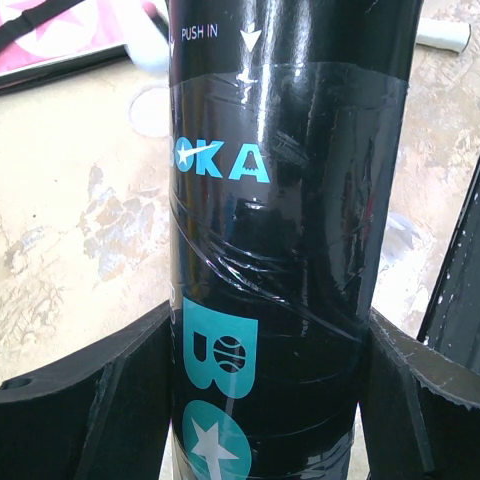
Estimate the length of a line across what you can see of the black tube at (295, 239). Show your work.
Real span ≈ 5.3 cm
Endpoints: (171, 239), (381, 239)
Apparent span = 381 − 171 = 210 px
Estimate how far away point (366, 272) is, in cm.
9.8
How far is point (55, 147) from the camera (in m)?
0.375
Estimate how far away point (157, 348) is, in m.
0.110
